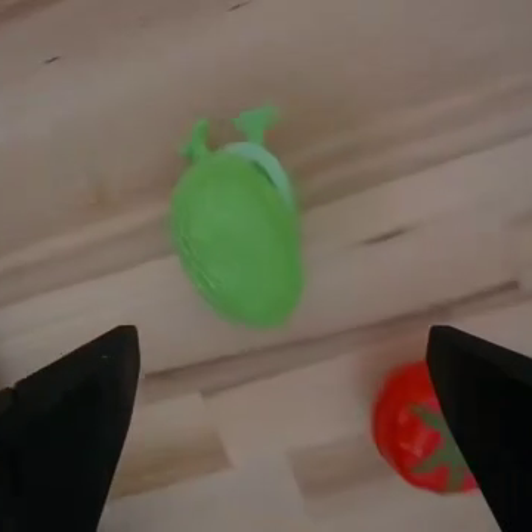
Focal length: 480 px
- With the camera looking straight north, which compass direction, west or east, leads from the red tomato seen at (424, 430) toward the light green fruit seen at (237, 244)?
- West
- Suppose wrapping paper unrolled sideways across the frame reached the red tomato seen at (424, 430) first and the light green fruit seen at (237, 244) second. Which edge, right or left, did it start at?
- Right
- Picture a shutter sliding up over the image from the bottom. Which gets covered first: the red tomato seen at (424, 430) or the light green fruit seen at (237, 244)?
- The red tomato
